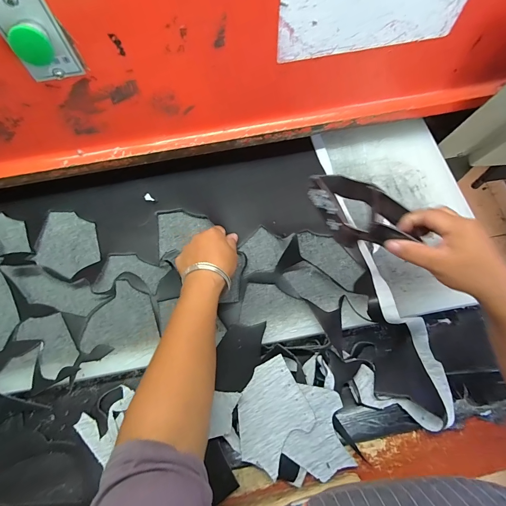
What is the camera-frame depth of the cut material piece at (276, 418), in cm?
40.5
